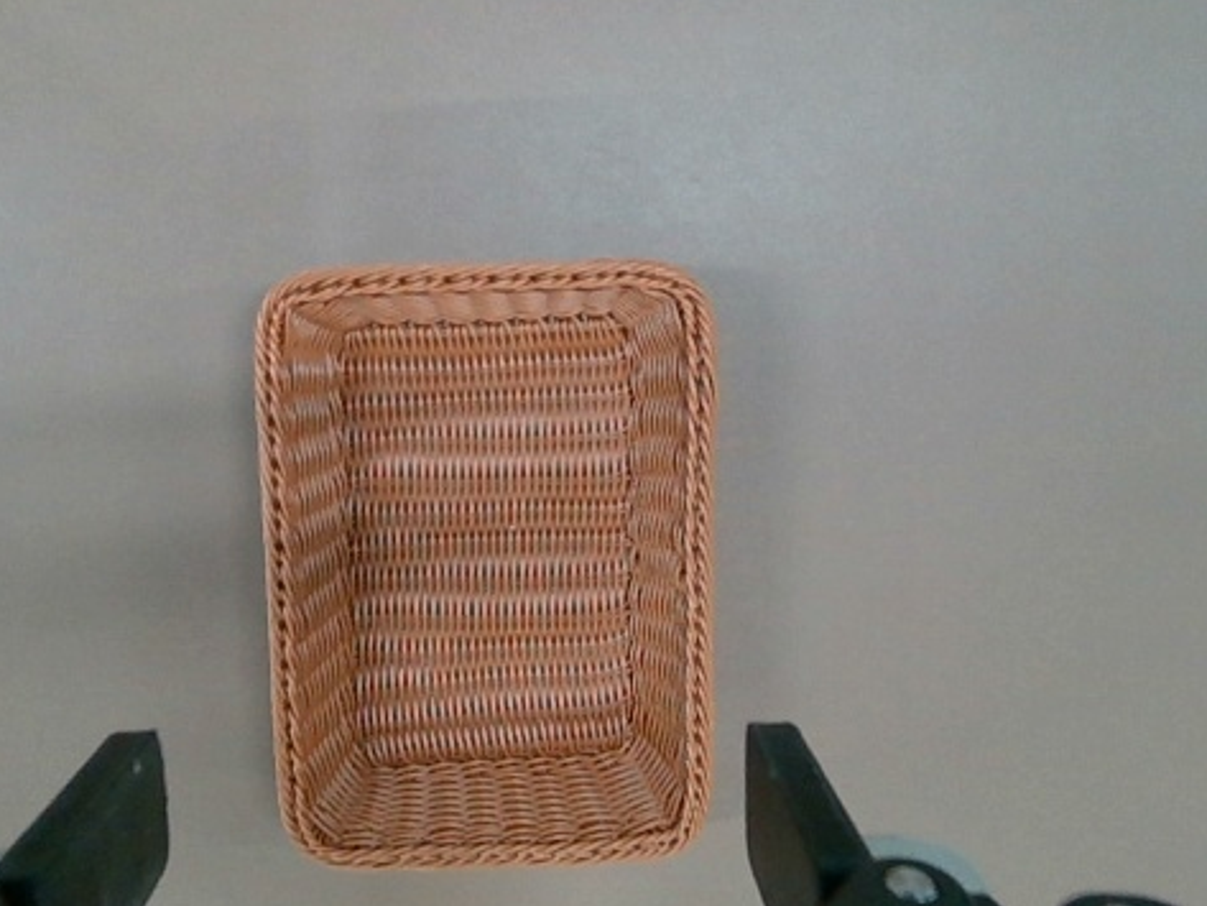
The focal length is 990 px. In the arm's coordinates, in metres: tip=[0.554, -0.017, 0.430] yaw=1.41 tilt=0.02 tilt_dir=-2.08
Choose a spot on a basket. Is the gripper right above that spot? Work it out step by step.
Basket: at (491, 432)
Spot straight below the gripper: (510, 409)
Offset right in the picture ≈ -0.012 m
Offset up in the picture ≈ -0.013 m
Picture right, in the arm's axes = (cos(yaw), sin(yaw)) = (cos(1.41), sin(1.41)) = (0.160, 0.987)
Picture up, in the arm's axes = (-sin(yaw), cos(yaw)) = (-0.987, 0.160)
Move = offset right × picture right + offset up × picture up = -0.012 × (0.160, 0.987) + (-0.013) × (-0.987, 0.160) = (0.011, -0.014) m
Goal = tip + move = (0.554, -0.017) + (0.011, -0.014) = (0.565, -0.031) m
Length of the move = √(0.011² + (-0.014)²) = 0.018 m
Lined up (within 0.02 m)? 0.018 < 0.02, so yes
